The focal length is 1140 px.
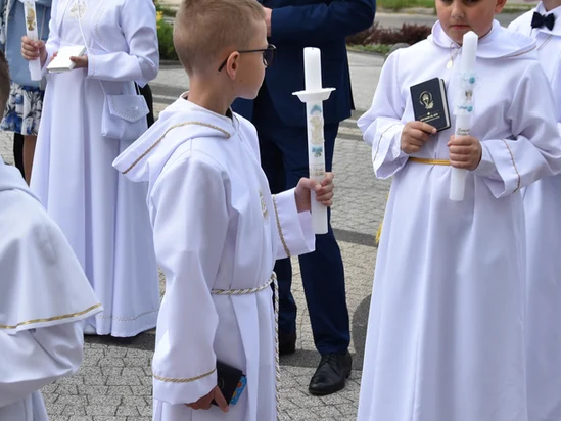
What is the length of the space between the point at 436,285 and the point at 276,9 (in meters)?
2.05

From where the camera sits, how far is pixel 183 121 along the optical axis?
11.2 feet

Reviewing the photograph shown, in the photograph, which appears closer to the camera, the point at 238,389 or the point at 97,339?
the point at 238,389

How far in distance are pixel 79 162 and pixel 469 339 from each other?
2.85 m

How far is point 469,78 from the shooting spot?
387cm

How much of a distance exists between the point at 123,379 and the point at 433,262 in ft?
6.90

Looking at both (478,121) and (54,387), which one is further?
(54,387)

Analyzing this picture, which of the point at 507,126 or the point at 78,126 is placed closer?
the point at 507,126

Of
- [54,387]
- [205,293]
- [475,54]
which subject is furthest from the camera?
[54,387]

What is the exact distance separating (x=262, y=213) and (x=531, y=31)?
2.29m

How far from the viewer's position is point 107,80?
6082mm

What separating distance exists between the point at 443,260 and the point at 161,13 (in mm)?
15948

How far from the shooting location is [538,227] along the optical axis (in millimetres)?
4980

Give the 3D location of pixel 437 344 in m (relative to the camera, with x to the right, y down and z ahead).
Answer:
(0.58, 0.50, 4.21)

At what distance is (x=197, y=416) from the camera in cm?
343

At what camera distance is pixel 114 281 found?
6.24m

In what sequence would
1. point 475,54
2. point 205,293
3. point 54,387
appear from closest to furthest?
1. point 205,293
2. point 475,54
3. point 54,387

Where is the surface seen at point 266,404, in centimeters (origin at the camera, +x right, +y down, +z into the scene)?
(-5, 62, 362)

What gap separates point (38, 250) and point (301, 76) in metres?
3.10

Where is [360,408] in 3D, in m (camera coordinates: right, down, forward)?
(0.31, 0.78, 4.48)

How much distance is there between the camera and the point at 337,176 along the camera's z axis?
985 centimetres

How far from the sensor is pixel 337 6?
5685 millimetres

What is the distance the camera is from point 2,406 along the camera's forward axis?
2.85 meters
